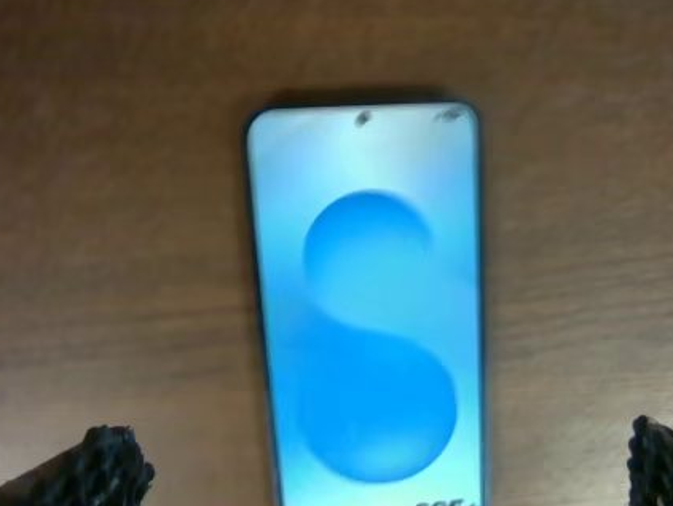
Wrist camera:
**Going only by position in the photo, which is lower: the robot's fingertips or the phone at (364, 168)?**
the robot's fingertips

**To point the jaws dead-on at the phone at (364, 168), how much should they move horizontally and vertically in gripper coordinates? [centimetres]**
left: 0.8 cm, up: 2.9 cm

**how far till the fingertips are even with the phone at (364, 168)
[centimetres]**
9.1 cm

